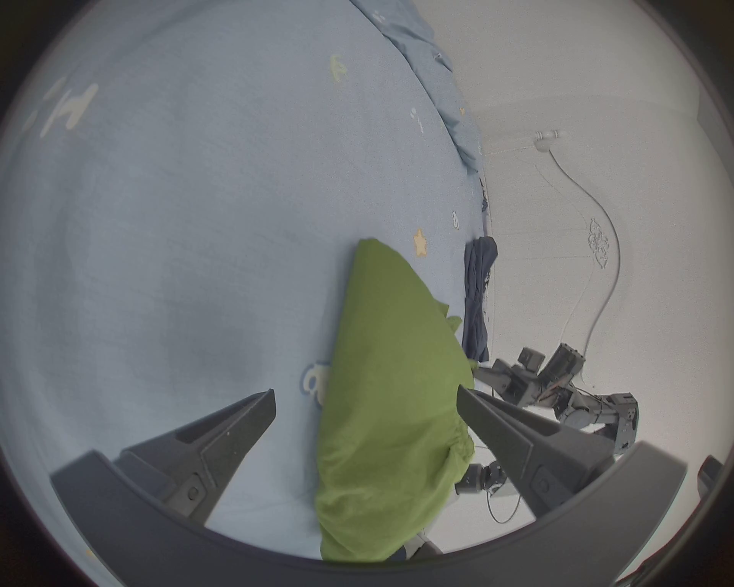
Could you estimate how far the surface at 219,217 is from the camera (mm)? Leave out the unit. 78
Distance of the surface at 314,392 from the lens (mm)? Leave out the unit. 123
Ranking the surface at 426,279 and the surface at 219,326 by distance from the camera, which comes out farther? surface at 426,279
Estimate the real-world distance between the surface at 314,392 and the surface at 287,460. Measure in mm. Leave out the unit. 51
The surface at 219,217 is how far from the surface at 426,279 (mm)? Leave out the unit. 248
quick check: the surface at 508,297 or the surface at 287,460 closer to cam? surface at 287,460
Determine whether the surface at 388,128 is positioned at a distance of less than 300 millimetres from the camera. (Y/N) Y
